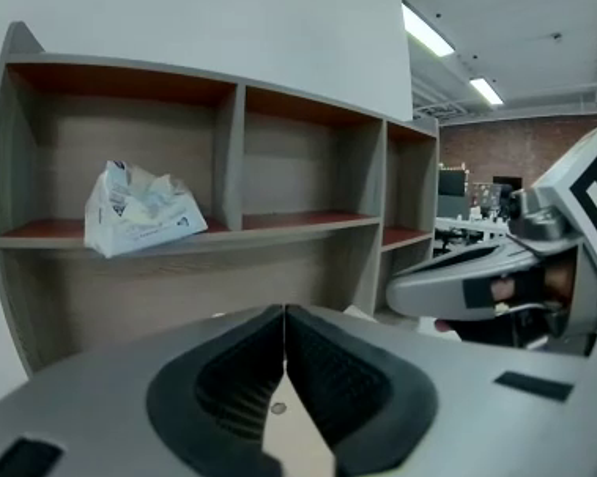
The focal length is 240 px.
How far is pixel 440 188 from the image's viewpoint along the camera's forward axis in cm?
237.3

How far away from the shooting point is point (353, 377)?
7.2 cm

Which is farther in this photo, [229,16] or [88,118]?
[229,16]

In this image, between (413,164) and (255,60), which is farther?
(413,164)

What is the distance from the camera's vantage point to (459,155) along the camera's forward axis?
4.074 metres

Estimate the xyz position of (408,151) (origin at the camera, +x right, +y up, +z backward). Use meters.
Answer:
(0.330, 0.246, -0.633)

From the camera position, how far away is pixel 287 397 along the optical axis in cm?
43.2

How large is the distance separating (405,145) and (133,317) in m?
0.793

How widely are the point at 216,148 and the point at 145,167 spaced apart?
122 mm

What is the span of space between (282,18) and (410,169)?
1.736 ft

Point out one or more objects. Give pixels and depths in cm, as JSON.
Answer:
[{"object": "crumpled white packet", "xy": [145, 210], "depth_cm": 23.4}]

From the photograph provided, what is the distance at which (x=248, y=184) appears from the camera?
1.441 ft

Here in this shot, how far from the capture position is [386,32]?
0.551 meters

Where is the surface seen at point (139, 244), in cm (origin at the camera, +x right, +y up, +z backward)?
(-16.3, -1.2, -21.8)

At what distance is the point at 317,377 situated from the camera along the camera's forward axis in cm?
9.1

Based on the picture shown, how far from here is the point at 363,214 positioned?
506 millimetres

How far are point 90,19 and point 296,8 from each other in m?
0.438

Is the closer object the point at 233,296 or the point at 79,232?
the point at 79,232
